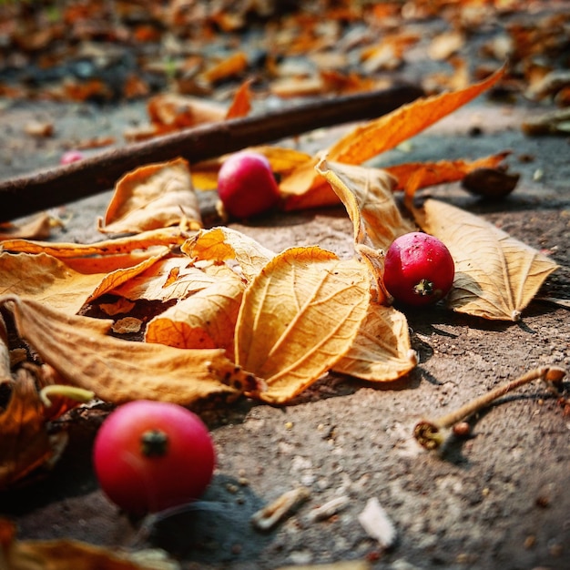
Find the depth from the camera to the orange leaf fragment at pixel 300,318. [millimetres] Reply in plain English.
About 136 mm from the camera.
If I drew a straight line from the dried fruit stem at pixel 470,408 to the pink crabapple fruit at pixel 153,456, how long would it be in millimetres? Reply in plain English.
Best guess: 43 mm.
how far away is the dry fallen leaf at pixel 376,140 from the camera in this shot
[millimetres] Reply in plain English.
198 mm or so.
